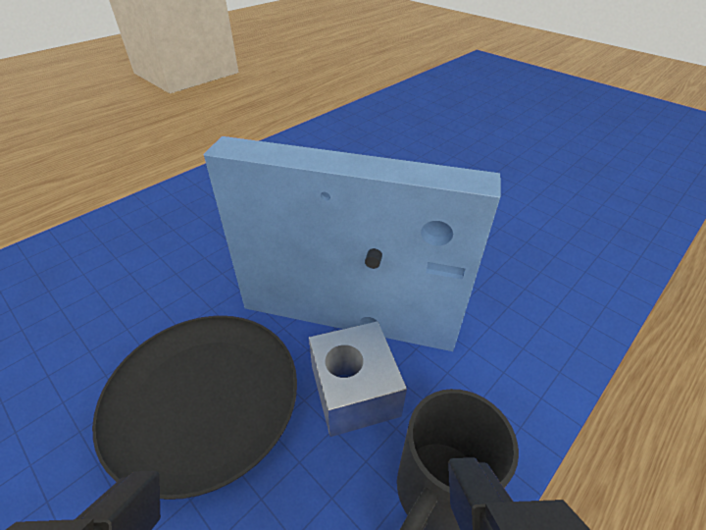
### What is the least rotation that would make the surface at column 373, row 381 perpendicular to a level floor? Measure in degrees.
90

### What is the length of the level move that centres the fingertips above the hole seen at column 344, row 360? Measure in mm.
139

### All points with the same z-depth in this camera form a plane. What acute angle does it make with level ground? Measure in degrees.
46

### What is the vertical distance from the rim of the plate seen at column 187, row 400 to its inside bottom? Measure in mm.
16

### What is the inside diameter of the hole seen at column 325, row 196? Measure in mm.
8

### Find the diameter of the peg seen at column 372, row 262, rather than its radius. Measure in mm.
13

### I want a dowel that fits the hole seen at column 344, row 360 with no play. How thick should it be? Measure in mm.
32

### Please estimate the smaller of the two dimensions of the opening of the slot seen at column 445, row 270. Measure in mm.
12

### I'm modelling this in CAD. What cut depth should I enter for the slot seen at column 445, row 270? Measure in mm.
5

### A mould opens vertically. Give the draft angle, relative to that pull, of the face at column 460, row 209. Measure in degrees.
0

